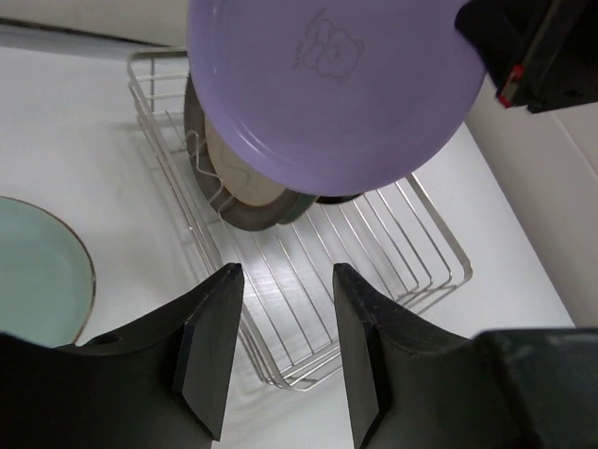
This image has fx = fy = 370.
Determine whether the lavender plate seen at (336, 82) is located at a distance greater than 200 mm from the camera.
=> Yes.
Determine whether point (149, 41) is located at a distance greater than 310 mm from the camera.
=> Yes.
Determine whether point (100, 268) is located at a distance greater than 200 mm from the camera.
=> Yes.
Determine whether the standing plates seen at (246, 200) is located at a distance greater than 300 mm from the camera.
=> Yes.
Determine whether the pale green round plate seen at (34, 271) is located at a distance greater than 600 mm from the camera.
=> No.
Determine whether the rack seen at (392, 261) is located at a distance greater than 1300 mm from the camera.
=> No.
